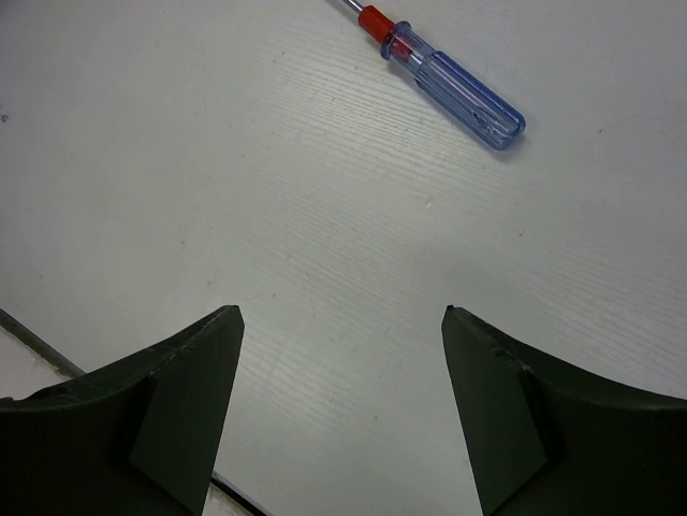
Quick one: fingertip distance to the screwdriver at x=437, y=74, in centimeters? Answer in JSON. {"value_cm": 16.1}
